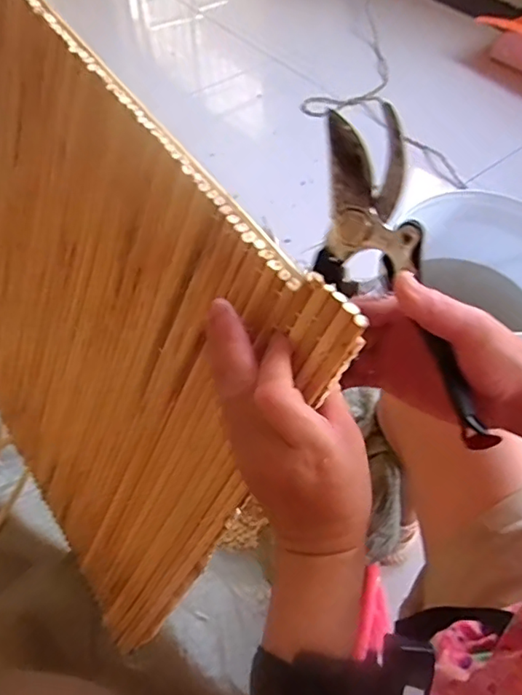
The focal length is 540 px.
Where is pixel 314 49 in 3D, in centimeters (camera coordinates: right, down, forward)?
(18.2, -99.9, 183.5)

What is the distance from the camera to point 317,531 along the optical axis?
0.986 ft

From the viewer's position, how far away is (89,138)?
40.4cm

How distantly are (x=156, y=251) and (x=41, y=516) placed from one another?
0.399 metres

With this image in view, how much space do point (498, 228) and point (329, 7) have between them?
4.697 ft

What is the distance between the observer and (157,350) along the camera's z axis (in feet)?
1.299

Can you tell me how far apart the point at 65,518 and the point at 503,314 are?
0.783 meters

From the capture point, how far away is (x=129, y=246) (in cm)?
39.4

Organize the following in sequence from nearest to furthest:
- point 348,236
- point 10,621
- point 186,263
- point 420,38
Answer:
1. point 348,236
2. point 186,263
3. point 10,621
4. point 420,38

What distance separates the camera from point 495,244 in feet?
3.019

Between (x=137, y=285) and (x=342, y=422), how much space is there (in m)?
0.183

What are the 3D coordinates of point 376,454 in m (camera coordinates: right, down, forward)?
(0.142, 0.131, 0.656)

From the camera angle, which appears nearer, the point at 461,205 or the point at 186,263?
the point at 186,263

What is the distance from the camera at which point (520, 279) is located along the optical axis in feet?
3.016

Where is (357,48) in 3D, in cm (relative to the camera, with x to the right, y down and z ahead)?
(32.6, -99.4, 181.4)

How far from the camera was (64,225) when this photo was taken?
0.459 meters

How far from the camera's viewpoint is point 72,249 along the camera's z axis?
1.501ft

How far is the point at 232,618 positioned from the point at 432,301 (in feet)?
1.462

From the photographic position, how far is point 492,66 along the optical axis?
70.49 inches

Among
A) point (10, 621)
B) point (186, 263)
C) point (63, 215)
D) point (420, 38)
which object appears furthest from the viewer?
point (420, 38)

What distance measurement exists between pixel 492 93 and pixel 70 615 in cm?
201.0

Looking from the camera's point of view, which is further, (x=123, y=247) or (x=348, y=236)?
(x=123, y=247)

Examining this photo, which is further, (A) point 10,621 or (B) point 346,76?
(B) point 346,76
